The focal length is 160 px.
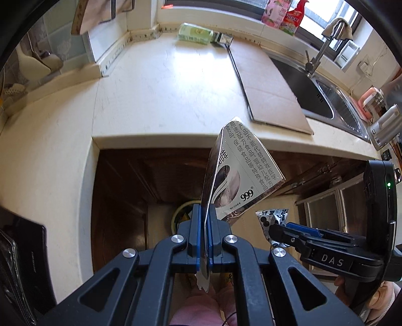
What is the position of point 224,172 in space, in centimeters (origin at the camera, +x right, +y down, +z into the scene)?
(2.6, 0.3, 16.2)

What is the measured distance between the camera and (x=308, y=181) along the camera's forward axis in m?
0.648

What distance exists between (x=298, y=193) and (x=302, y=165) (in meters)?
0.768

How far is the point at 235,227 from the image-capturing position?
0.925m

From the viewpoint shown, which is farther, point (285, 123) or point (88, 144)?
point (285, 123)

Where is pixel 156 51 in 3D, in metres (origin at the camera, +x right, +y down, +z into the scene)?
(-0.125, -0.342, 0.334)

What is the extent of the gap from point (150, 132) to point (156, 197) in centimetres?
51.7

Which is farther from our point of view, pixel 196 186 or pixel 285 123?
pixel 196 186

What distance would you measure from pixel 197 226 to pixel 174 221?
624 mm

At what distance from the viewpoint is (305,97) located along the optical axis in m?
0.539

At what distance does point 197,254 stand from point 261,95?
1.072ft

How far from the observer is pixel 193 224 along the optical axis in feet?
0.316

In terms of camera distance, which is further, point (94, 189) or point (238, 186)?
point (94, 189)

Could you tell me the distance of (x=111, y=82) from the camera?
262 mm

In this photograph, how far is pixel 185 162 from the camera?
34.0 cm

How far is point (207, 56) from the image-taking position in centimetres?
34.7

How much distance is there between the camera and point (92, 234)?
0.702 ft

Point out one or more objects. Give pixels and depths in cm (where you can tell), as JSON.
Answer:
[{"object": "steel sink", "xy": [324, 92]}, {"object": "cream countertop", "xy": [163, 100], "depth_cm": 25.3}, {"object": "silver-and-white coffee box", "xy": [238, 173], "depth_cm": 16.2}, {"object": "green bottle", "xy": [196, 33]}, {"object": "flat cardboard sheet", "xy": [266, 83], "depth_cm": 32.0}, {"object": "bin", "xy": [181, 213], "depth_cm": 75.9}]
